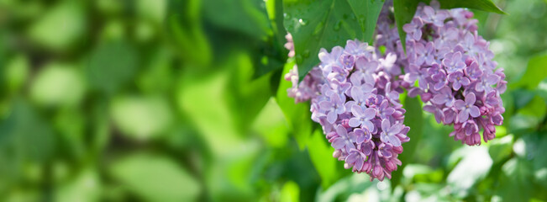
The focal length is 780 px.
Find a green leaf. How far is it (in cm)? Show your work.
Location: (413, 135)
Edge pixels: (394, 188), (418, 98)
Size in the image = sqrt((418 - 394)^2 + (188 - 98)^2) = 93 px
True size: about 6.5 cm
Depth = focal length * true size / size in the image = 780 * 6.5 / 93 = 54.5 cm
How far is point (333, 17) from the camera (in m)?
0.472
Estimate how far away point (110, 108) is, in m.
0.510
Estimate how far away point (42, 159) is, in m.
0.488
